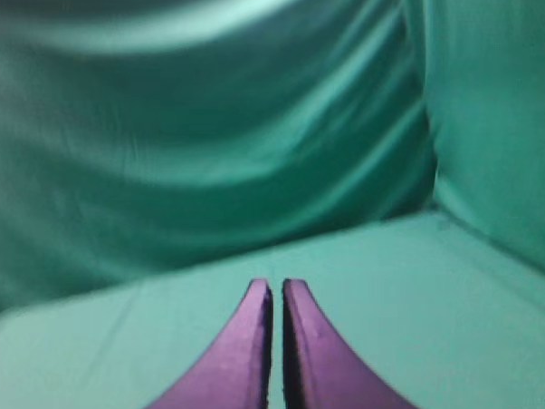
Point [250, 350] is how far from the camera in cm?
~8.2 centimeters
I'd like the distance from the camera to point [288, 21]. [cm]
~60.9 centimeters
Identify whichever of point [526, 271] and point [284, 155] lies farther from the camera.
Point [284, 155]
Is point [413, 23] nearer than 100 centimeters to the camera or not? (Y/N)
Y
Is distance camera to point [49, 95] smaller than 30 centimeters? (Y/N)
N
Could you estimate how far point [359, 149] is from the camera in cm?
~68.5 centimeters
